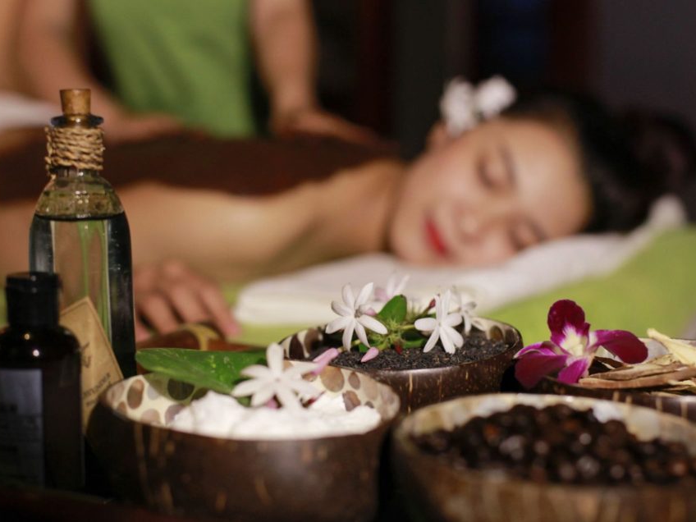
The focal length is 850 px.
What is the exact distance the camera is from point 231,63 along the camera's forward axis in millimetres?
2537

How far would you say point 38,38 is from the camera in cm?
227

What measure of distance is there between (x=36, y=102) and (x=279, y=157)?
82cm

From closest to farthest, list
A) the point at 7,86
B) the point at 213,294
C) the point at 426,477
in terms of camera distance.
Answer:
the point at 426,477
the point at 213,294
the point at 7,86

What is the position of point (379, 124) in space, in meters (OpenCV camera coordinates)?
(0.14, -0.61, 3.77)

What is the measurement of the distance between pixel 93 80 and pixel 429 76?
70.7 inches

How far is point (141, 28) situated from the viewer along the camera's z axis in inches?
95.9

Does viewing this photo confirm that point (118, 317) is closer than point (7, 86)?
Yes

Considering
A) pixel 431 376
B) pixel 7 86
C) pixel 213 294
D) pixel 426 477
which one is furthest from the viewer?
pixel 7 86

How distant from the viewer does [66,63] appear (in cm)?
225

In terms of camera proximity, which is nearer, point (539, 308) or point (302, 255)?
point (539, 308)

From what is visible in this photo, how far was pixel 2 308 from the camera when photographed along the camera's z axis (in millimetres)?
1410

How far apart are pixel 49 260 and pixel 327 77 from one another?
307 centimetres

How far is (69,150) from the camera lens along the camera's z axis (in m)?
0.63

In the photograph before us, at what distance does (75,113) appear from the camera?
2.05 ft

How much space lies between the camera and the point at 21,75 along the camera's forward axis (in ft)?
7.66

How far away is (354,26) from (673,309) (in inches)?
88.4

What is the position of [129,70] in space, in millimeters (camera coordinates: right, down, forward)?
(-652, -566, 2533)

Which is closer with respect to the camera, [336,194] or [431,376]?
[431,376]

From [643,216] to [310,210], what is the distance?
102 cm

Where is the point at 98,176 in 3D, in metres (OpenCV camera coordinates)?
(-0.19, -0.07, 0.66)

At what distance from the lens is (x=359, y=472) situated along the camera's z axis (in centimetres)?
53

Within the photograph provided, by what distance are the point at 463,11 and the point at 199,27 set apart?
64.2 inches
